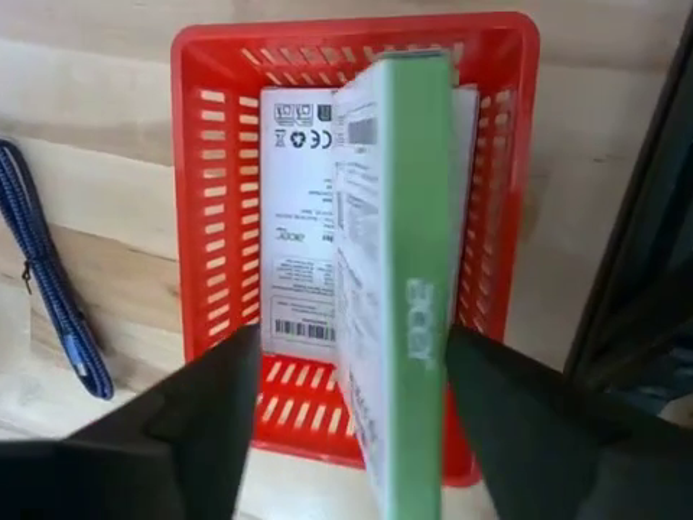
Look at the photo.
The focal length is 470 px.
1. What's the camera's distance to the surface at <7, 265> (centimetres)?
27.3
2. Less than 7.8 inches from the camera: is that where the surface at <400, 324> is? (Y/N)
Y.
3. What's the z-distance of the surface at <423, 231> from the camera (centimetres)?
9.7
